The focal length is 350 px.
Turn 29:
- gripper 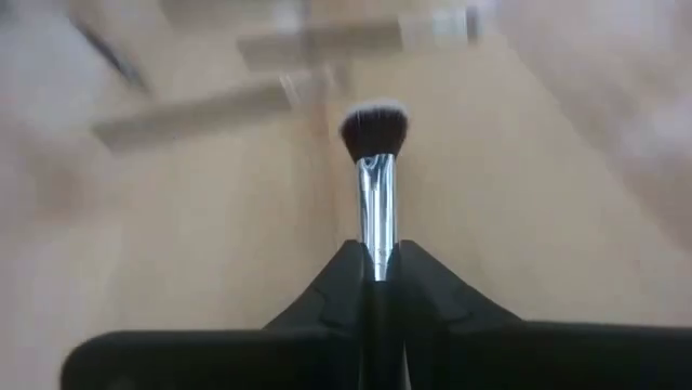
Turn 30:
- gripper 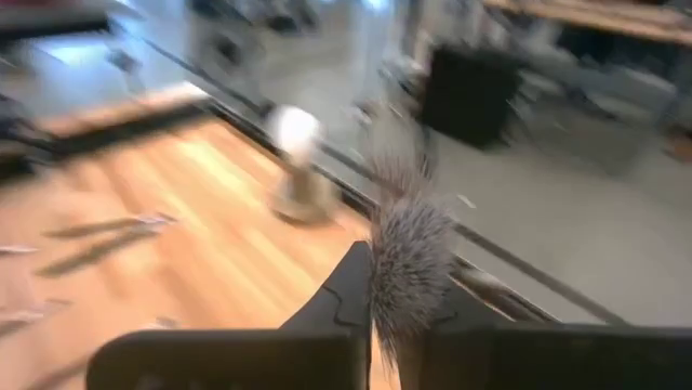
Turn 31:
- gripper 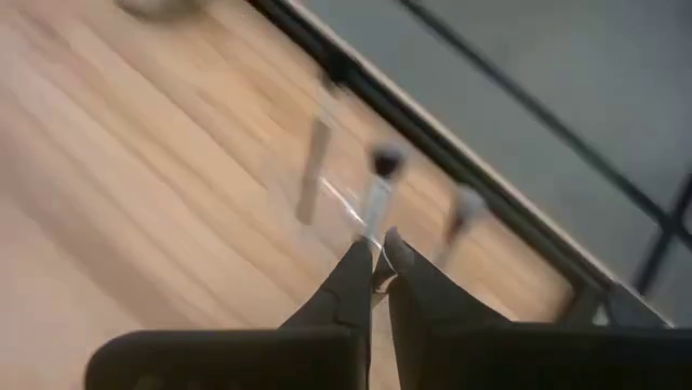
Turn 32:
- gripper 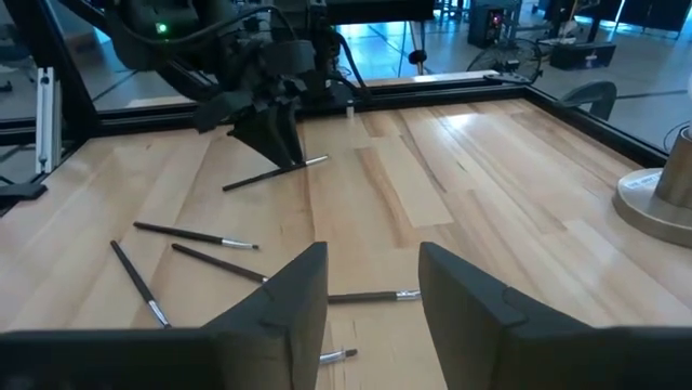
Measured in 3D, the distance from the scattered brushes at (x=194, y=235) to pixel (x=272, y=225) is 2.9 in.
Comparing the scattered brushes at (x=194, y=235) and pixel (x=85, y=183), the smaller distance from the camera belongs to the scattered brushes at (x=194, y=235).
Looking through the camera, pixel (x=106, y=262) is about 12.1 in away.
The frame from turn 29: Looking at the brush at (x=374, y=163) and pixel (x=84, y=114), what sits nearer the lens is the brush at (x=374, y=163).
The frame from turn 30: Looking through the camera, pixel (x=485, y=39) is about 106.0 in away.
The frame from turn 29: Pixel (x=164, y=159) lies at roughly 7.8 in from the camera.
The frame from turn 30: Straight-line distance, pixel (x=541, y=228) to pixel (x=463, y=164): 24.9 in.
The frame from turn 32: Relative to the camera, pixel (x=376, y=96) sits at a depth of 23.1 in.
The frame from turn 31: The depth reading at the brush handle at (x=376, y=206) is 12.7 in.
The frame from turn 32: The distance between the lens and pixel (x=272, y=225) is 13.4 in.
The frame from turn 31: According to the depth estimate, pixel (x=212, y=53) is 13.3 in from the camera.
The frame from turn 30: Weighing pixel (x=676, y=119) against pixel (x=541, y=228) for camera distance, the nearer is pixel (x=541, y=228).
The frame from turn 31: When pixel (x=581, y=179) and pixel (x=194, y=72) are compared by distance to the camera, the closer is pixel (x=194, y=72).
